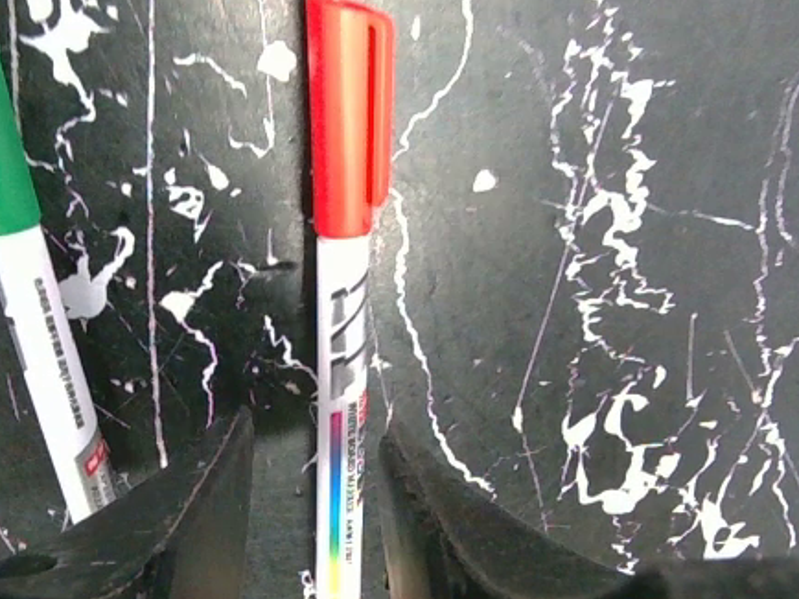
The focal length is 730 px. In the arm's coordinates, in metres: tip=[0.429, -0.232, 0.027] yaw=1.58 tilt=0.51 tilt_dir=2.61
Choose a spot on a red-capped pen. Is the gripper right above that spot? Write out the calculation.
Red-capped pen: pixel (345, 255)
Going straight down, the gripper lands at: (299, 400)
Error right in the picture ≈ 0.007 m
Error up in the picture ≈ 0.036 m
Picture right, in the arm's axes = (cos(yaw), sin(yaw)) = (cos(1.58), sin(1.58)) = (-0.009, 1.000)
Picture up, in the arm's axes = (-sin(yaw), cos(yaw)) = (-1.000, -0.009)
Move = error right × picture right + error up × picture up = 0.007 × (-0.009, 1.000) + 0.036 × (-1.000, -0.009) = (-0.036, 0.007) m
Target = tip + move = (0.429, -0.232) + (-0.036, 0.007) = (0.393, -0.225) m
Distance to move = √((-0.036)² + 0.007²) = 0.037 m
Lined up (within 0.02 m)? 0.037 ≥ 0.02, so no
